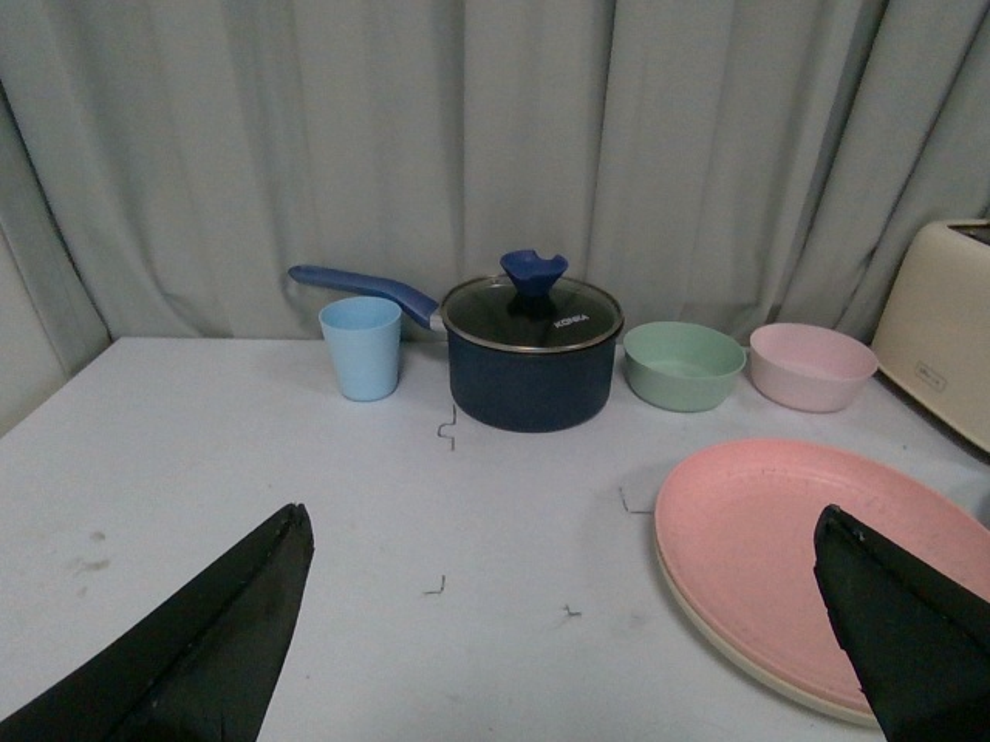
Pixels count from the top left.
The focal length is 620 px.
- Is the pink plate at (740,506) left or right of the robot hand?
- right
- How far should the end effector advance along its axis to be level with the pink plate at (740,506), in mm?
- 281mm
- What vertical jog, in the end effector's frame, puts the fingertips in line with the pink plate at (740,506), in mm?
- down: 249mm
